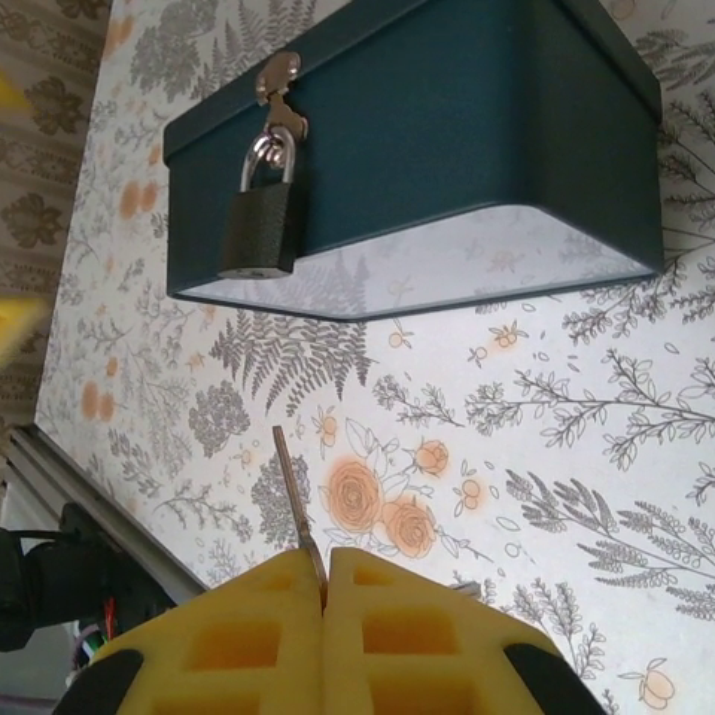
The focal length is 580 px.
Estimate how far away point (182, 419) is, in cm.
45.9
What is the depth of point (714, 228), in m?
0.21
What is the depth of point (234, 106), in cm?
21.7
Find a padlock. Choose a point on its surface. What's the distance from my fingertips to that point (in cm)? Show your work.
Where the fingertips would meet: at (321, 578), depth ≈ 9.3 cm
Padlock: at (268, 215), depth ≈ 18.4 cm
Ahead = object depth - fingertip depth = 18.4 - 9.3 = 9.1 cm
Right of the fingertips ≈ -1.5 cm
Down from the fingertips ≈ -8.0 cm
Distance = √(ahead² + right² + down²) = √(9.1² + (-1.5)² + (-8.0)²) = 12.2 cm
